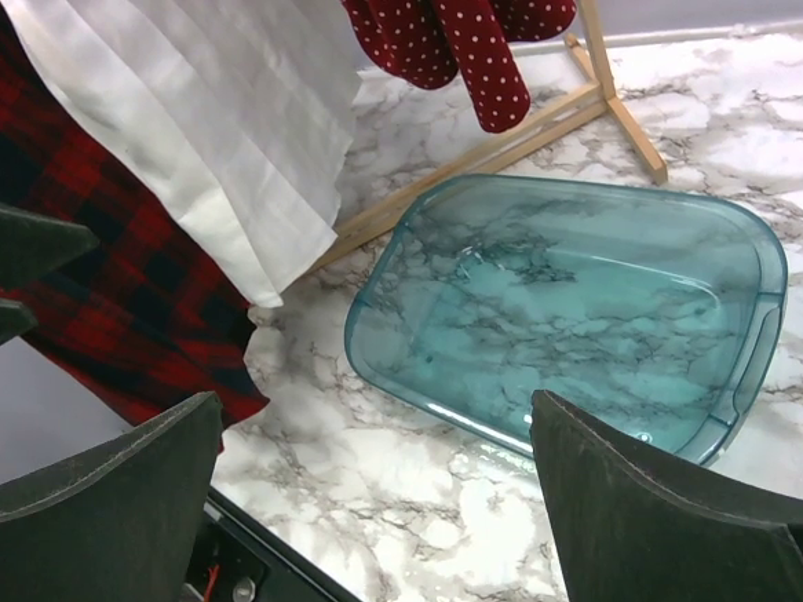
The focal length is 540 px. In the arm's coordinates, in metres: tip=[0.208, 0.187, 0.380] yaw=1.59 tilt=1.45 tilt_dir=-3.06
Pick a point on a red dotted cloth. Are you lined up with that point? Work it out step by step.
Red dotted cloth: pixel (423, 42)
Going straight down, the gripper lands at: (623, 572)
Gap right in the image ≈ -0.007 m
Gap up in the image ≈ 0.292 m
Image right, in the arm's axes = (cos(yaw), sin(yaw)) = (cos(1.59), sin(1.59)) = (-0.019, 1.000)
Image up, in the arm's axes = (-sin(yaw), cos(yaw)) = (-1.000, -0.019)
Move = gap right × image right + gap up × image up = -0.007 × (-0.019, 1.000) + 0.292 × (-1.000, -0.019) = (-0.292, -0.013) m
New position = tip + move = (0.208, 0.187) + (-0.292, -0.013) = (-0.084, 0.174) m
Length of the move = √((-0.292)² + (-0.013)²) = 0.292 m
Lined up (within 0.02 m)? 0.292 ≥ 0.02, so no
